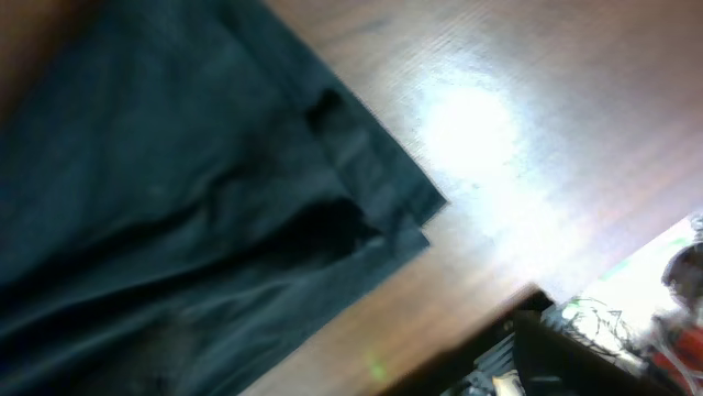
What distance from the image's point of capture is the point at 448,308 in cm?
32.6

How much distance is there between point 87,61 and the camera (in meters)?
0.150

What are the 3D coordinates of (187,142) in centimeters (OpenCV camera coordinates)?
(-8.1, -2.7, 18.0)

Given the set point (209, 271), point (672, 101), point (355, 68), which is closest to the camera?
point (355, 68)

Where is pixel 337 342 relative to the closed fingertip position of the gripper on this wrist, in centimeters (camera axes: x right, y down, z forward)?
(-0.9, 8.8, 20.5)

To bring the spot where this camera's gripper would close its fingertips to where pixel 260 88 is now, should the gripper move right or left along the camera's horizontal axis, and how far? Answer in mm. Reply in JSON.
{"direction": "left", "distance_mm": 44}

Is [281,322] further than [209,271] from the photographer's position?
Yes

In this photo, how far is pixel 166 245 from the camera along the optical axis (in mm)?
204

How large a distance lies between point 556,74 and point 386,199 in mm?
140

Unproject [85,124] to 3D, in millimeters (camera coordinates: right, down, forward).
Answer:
(-120, -33, 161)

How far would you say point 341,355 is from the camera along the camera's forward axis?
1.021ft

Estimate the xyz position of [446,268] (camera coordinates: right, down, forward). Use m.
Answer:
(0.082, 0.060, 0.297)

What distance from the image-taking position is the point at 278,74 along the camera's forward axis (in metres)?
0.178

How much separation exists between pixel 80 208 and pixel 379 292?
20.5 cm

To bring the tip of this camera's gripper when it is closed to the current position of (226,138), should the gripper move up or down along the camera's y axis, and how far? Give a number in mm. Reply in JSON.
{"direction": "up", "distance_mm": 65}

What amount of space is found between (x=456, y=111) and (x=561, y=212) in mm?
162

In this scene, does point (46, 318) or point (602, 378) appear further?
point (46, 318)

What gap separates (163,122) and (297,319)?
168 millimetres

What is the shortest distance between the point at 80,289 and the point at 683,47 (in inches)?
17.01

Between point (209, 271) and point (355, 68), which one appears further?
point (209, 271)

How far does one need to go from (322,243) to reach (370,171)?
0.059 metres

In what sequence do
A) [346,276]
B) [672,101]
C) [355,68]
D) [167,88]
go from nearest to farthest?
[167,88], [355,68], [346,276], [672,101]

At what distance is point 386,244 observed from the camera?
258 millimetres

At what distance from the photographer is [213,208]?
0.202m

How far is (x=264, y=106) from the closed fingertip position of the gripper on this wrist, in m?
0.128

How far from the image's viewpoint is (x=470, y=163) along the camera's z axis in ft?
0.814

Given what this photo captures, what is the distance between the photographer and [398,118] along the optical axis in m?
0.212
